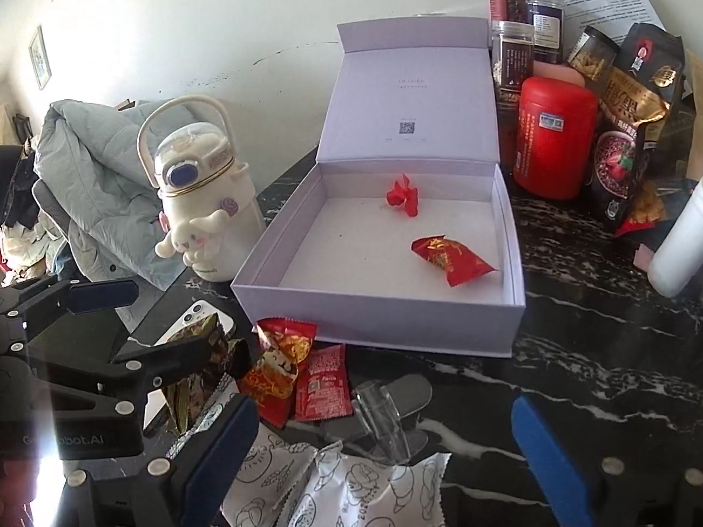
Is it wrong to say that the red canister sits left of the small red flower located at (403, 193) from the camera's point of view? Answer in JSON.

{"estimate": "yes"}

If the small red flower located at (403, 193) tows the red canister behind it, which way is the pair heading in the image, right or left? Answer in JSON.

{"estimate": "left"}

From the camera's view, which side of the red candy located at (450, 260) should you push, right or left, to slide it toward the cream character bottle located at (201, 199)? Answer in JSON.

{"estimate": "right"}

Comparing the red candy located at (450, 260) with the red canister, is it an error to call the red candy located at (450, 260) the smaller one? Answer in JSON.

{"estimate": "no"}

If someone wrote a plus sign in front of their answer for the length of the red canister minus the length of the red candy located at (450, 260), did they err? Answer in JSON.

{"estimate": "no"}

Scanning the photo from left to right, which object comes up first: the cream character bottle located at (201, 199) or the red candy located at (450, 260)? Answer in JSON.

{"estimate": "the cream character bottle"}

